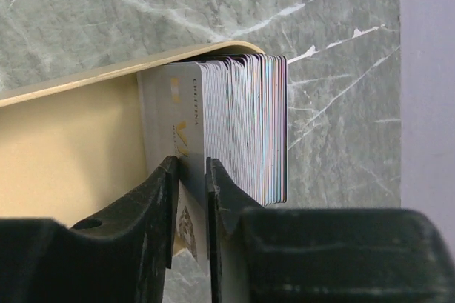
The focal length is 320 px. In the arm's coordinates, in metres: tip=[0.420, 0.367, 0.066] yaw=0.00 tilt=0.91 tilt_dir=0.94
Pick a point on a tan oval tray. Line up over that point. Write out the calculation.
Tan oval tray: pixel (32, 151)
Spot straight below the gripper: (152, 147)
Gap right in the picture ≈ -0.058 m
Gap up in the picture ≈ 0.004 m
Picture right, in the arm's axes = (cos(yaw), sin(yaw)) = (cos(0.00), sin(0.00)) = (1.000, 0.000)
Picture up, in the arm's axes = (-sin(yaw), cos(yaw)) = (0.000, 1.000)
Move = gap right × picture right + gap up × picture up = -0.058 × (1.000, 0.000) + 0.004 × (0.000, 1.000) = (-0.058, 0.004) m
Goal = tip + move = (0.420, 0.367) + (-0.058, 0.004) = (0.362, 0.371) m
Length of the move = √((-0.058)² + 0.004²) = 0.058 m
Lined up before the move (within 0.02 m)? 0.058 ≥ 0.02, so no
